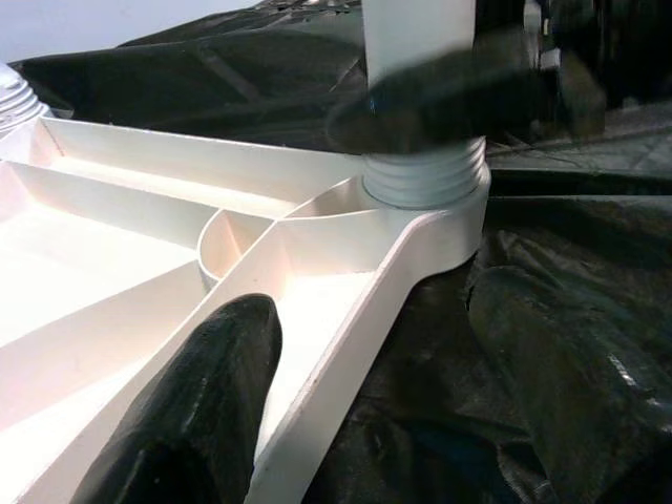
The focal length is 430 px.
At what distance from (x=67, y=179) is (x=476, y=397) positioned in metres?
0.24

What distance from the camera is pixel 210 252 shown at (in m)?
0.18

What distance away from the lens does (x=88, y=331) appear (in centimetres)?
15.2

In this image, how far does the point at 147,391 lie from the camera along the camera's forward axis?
66 millimetres

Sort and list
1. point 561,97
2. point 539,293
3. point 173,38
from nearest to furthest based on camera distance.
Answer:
point 539,293
point 561,97
point 173,38

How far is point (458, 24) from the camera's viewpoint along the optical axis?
12.1 centimetres

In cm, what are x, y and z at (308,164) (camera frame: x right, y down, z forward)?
(-1.7, -4.3, 20.8)

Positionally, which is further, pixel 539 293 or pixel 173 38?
pixel 173 38

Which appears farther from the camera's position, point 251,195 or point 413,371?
point 251,195

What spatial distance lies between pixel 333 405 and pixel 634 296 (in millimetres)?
114

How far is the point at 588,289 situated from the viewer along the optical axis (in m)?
0.16

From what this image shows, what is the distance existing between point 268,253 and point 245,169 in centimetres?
8.2

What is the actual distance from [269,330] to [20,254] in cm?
21.0

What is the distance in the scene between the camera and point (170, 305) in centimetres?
17.0

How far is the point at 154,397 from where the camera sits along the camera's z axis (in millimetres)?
62

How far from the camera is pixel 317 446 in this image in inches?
4.81

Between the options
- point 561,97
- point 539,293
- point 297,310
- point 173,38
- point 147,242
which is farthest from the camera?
point 173,38

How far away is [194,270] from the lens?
172 mm

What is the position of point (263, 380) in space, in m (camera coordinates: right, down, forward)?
(-0.016, 0.026, 0.088)

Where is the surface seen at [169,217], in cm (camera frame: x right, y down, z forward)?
(-8.8, -1.8, 21.6)

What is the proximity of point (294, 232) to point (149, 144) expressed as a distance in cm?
14.0

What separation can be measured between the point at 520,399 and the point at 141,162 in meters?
0.26

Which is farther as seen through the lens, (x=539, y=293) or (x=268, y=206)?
(x=268, y=206)
